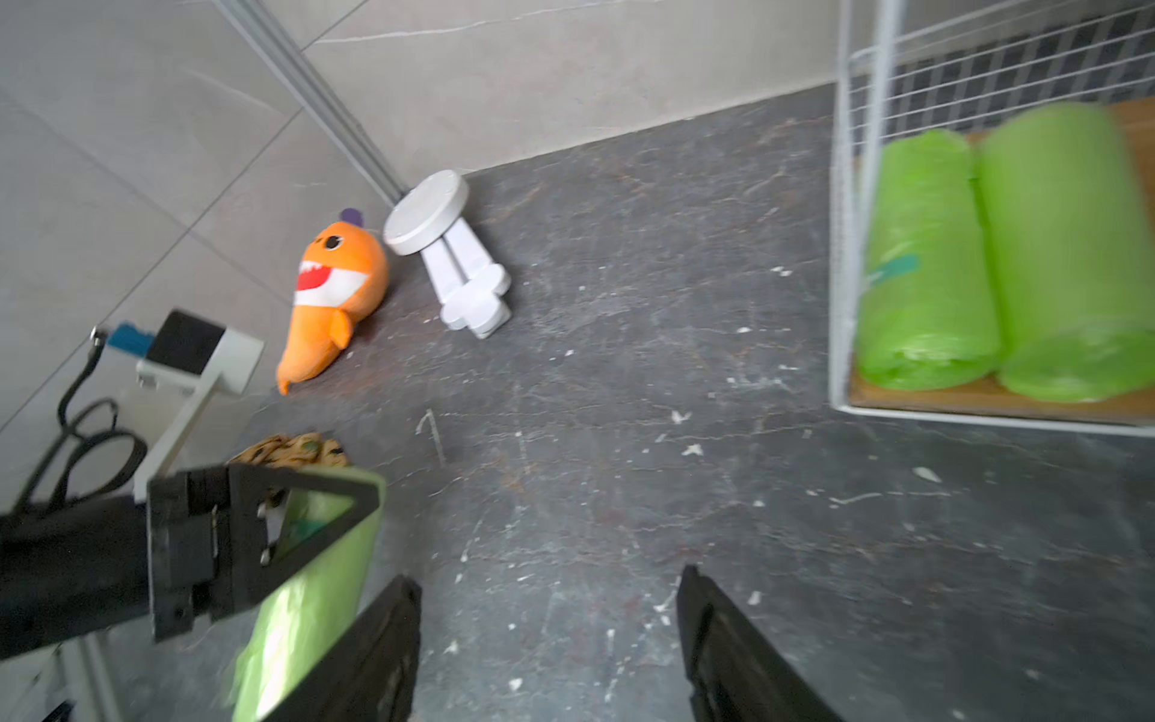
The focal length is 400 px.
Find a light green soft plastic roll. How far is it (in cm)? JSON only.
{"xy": [928, 322], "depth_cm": 18.0}
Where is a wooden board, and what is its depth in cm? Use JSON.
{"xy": [980, 397], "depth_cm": 19.4}
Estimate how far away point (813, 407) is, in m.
0.238
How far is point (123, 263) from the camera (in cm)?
52.3
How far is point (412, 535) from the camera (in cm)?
33.1
